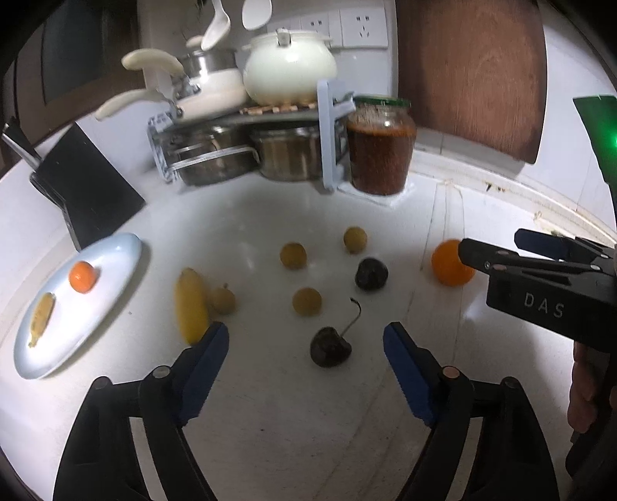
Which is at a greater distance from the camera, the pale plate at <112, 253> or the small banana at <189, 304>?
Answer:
the pale plate
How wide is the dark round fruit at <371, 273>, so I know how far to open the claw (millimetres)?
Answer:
29 millimetres
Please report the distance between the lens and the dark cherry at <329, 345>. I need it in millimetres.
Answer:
153 millimetres
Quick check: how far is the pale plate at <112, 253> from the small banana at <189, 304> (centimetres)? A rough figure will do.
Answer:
22 centimetres
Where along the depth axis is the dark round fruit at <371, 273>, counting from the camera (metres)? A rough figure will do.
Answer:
0.20 metres
